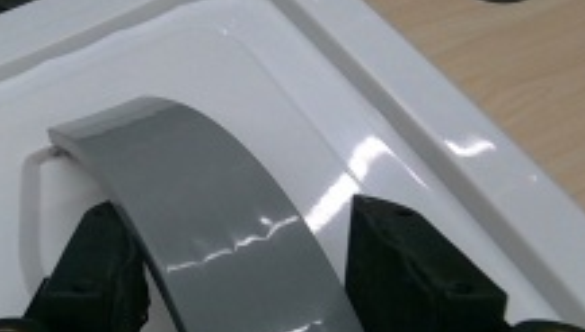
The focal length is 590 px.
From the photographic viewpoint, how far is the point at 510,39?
0.359m

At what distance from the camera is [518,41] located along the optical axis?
359mm

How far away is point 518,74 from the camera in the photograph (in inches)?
13.54

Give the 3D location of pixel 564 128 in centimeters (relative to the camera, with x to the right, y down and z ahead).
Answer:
(13.6, -1.8, 32.4)

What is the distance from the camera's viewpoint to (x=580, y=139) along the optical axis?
0.320 meters

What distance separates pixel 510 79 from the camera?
1.122ft

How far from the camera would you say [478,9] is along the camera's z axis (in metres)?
0.373

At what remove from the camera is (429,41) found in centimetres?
35.6

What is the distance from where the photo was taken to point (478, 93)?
335mm

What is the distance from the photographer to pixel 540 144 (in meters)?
0.317
